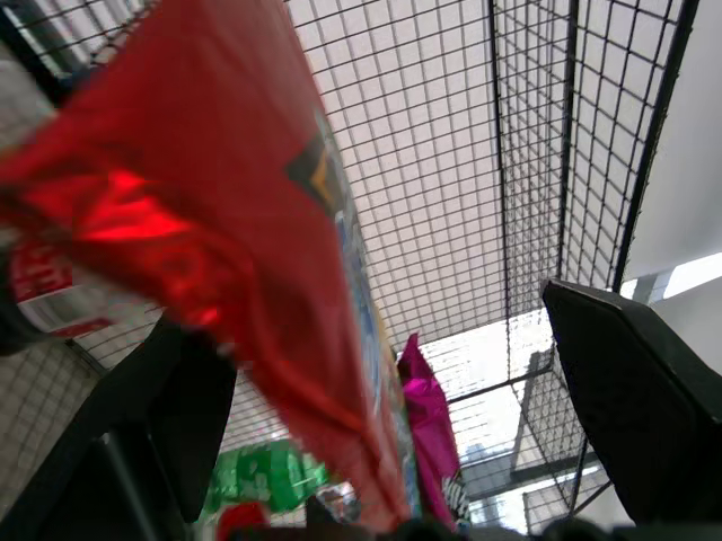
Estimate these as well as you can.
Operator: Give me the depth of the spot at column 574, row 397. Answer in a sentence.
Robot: The range from the camera to the spot at column 574, row 397 is 9.2 cm.
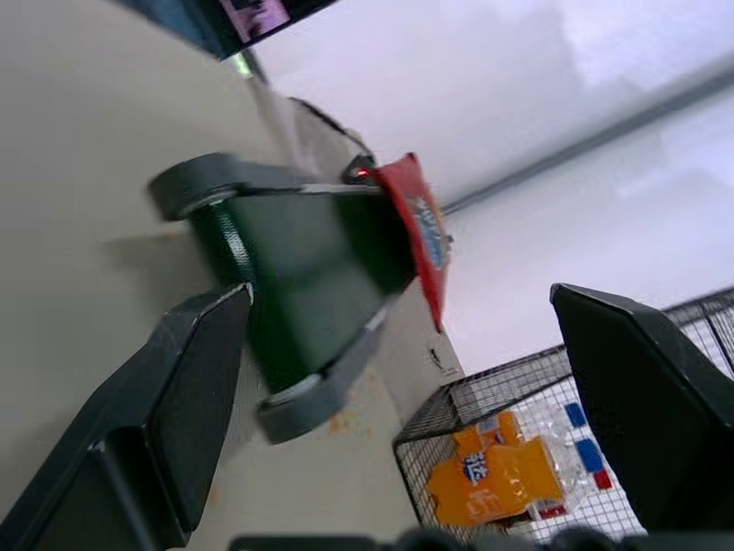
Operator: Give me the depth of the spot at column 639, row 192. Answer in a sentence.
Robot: The range from the camera to the spot at column 639, row 192 is 88.0 cm.
